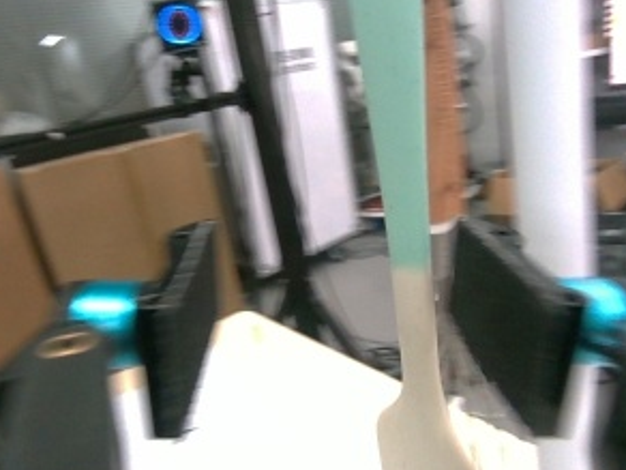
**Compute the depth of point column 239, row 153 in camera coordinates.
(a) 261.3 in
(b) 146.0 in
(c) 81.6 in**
c

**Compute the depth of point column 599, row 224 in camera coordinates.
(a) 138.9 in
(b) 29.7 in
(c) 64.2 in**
c

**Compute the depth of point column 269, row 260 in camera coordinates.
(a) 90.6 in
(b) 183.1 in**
a

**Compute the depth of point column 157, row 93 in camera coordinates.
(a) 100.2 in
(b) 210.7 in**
a

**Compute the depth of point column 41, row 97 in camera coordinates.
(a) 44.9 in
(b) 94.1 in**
b

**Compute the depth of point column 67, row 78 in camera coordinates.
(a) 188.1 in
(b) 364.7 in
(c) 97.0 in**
c

